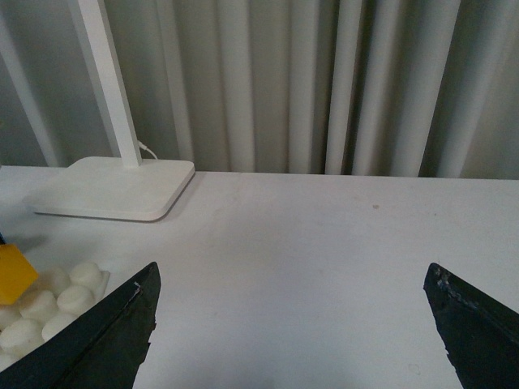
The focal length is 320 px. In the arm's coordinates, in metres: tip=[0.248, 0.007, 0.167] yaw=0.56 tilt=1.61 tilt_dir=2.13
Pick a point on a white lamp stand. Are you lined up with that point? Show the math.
White lamp stand: at (114, 189)
Going straight down, the gripper lands: below the picture
Gap right in the picture ≈ -0.221 m
Gap up in the picture ≈ 0.335 m
Picture right, in the arm's axes = (cos(yaw), sin(yaw)) = (cos(0.56), sin(0.56)) = (0.847, 0.531)
Picture up, in the arm's axes = (-sin(yaw), cos(yaw)) = (-0.531, 0.847)
Move = gap right · picture right + gap up · picture up = -0.221 · (0.847, 0.531) + 0.335 · (-0.531, 0.847) = (-0.365, 0.166) m
Target = tip + move = (0.248, 0.007) + (-0.365, 0.166) = (-0.117, 0.173) m
Length of the move = √((-0.365)² + 0.166²) = 0.401 m
Lined up (within 0.02 m)? 0.401 ≥ 0.02, so no
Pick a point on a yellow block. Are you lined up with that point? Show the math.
Yellow block: at (12, 271)
Going straight down, the gripper lands: below the picture
Gap right in the picture ≈ -0.199 m
Gap up in the picture ≈ 0.110 m
Picture right, in the arm's axes = (cos(yaw), sin(yaw)) = (cos(0.56), sin(0.56)) = (0.847, 0.531)
Picture up, in the arm's axes = (-sin(yaw), cos(yaw)) = (-0.531, 0.847)
Move = gap right · picture right + gap up · picture up = -0.199 · (0.847, 0.531) + 0.110 · (-0.531, 0.847) = (-0.227, -0.012) m
Target = tip + move = (0.248, 0.007) + (-0.227, -0.012) = (0.021, -0.005) m
Length of the move = √((-0.227)² + (-0.012)²) = 0.227 m
Lined up (within 0.02 m)? 0.227 ≥ 0.02, so no
